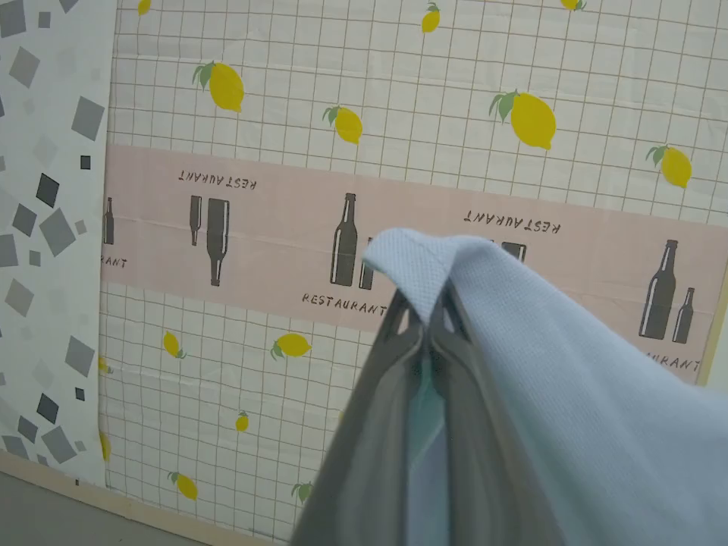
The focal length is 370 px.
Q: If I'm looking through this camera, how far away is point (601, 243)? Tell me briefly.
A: Point (601, 243) is at a depth of 62.2 cm.
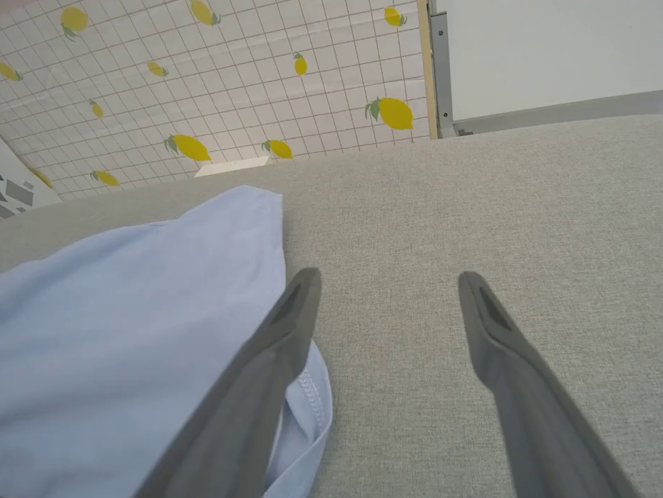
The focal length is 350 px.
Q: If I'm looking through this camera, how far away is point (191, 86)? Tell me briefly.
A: Point (191, 86) is at a depth of 92.9 cm.
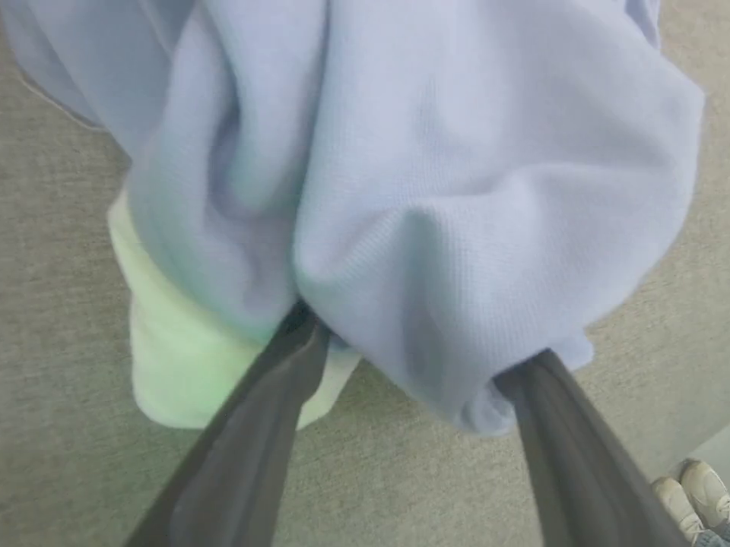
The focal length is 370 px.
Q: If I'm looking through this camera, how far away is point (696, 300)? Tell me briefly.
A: Point (696, 300) is at a depth of 19.7 cm.
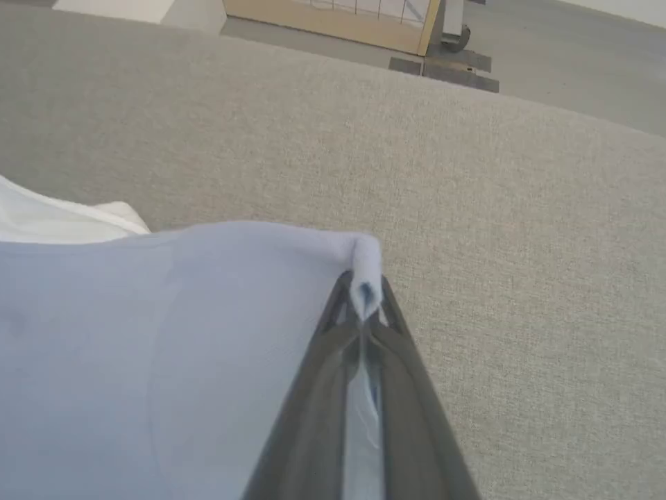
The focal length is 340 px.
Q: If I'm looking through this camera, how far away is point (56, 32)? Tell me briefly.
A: Point (56, 32) is at a depth of 29.8 cm.
